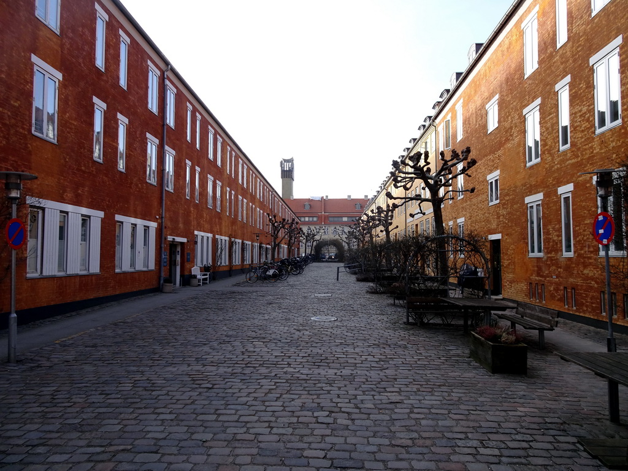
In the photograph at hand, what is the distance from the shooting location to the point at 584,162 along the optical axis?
11.8m

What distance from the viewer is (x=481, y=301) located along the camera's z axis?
981cm

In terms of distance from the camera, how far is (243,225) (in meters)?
41.1

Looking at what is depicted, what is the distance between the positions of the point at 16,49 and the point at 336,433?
11693 mm

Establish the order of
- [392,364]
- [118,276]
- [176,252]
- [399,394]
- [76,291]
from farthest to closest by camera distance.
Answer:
1. [176,252]
2. [118,276]
3. [76,291]
4. [392,364]
5. [399,394]

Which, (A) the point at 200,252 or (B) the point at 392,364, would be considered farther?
(A) the point at 200,252

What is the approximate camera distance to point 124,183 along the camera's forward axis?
669 inches

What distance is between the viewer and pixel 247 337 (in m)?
9.44

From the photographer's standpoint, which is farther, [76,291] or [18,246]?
[76,291]

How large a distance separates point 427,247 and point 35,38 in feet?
42.6

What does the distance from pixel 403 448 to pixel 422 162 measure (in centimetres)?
3362

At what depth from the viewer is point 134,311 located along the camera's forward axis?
1390 cm

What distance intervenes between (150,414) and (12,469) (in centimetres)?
142

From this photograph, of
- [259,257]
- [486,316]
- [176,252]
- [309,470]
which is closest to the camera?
[309,470]

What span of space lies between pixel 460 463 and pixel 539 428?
128 centimetres

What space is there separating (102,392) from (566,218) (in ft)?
40.2

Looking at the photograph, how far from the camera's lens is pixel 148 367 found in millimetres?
6906

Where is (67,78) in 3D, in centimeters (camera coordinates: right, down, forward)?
(-709, -453, 1320)

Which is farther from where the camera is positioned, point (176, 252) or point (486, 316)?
point (176, 252)

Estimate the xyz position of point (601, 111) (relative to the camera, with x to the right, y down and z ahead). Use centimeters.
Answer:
(706, -305, 1126)

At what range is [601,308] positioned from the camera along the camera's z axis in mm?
11008

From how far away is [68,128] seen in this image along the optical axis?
13227 mm

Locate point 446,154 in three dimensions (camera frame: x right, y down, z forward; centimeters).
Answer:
(829, -510, 2873)
